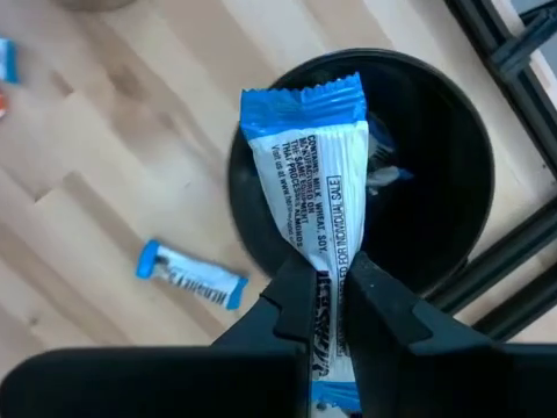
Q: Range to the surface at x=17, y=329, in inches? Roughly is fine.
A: About 13 in.
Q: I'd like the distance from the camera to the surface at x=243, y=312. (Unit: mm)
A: About 342 mm.
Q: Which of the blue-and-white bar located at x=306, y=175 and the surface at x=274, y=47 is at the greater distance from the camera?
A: The surface at x=274, y=47.
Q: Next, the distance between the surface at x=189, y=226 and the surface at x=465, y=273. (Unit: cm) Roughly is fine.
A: About 25 cm.
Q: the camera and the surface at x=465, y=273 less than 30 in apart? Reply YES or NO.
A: YES.
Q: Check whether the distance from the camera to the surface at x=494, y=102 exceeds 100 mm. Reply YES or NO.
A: YES.
